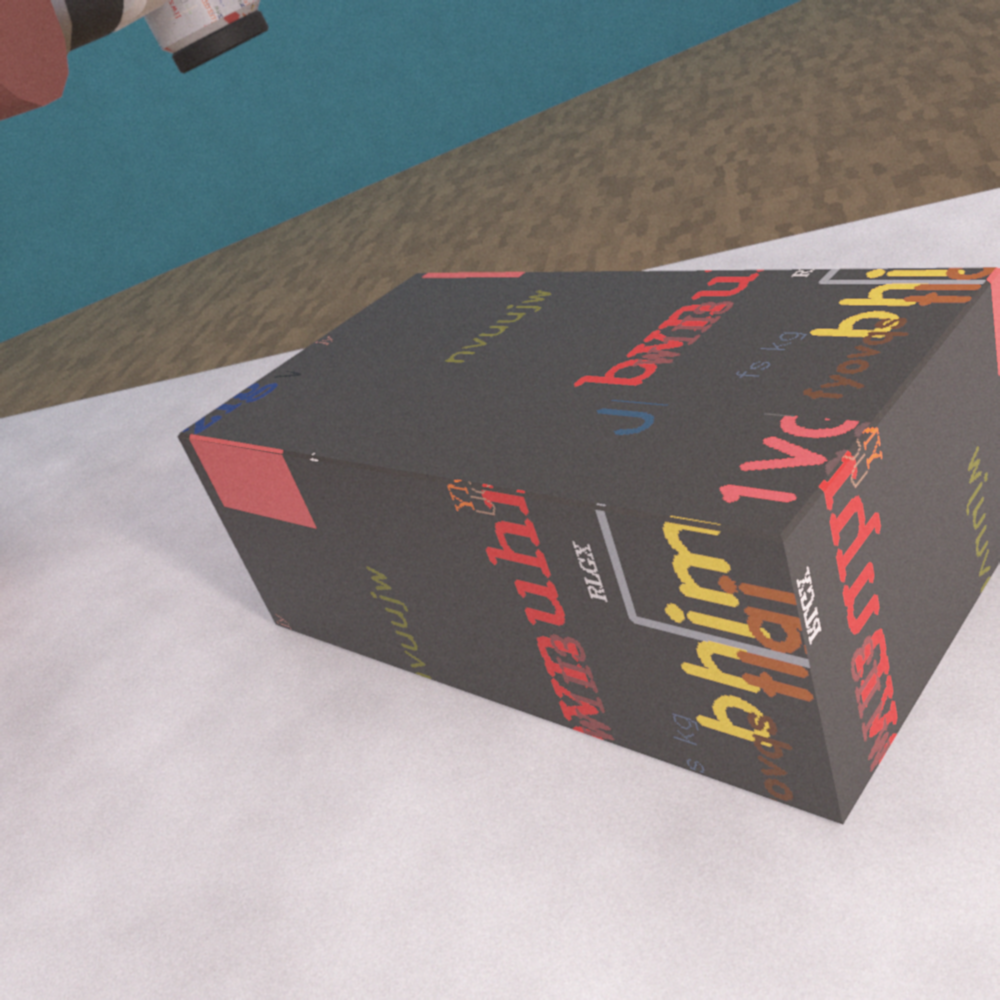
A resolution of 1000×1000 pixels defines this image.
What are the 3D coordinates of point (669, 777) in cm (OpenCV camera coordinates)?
(3.3, 5.5, 21.3)

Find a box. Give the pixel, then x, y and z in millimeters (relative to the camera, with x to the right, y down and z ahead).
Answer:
[640, 501], at (23, 0, 180)

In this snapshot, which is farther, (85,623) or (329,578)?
(85,623)

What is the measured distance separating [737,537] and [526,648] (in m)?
0.071

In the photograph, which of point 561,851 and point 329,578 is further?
point 329,578

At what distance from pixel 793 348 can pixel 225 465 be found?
0.137m

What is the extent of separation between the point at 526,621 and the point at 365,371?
85 mm

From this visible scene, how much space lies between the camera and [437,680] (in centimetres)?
25.9

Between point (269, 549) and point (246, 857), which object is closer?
point (246, 857)

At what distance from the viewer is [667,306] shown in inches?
9.65

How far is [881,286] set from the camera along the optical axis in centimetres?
22.0

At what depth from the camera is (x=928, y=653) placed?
21.0 centimetres

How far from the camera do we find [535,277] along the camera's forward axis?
0.945 feet

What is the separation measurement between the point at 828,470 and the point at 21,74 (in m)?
0.523

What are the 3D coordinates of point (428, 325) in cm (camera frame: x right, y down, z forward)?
(-1.9, -4.5, 28.2)

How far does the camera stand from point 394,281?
2603 millimetres

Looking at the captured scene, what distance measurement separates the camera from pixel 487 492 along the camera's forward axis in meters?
0.201

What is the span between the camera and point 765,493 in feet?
0.561
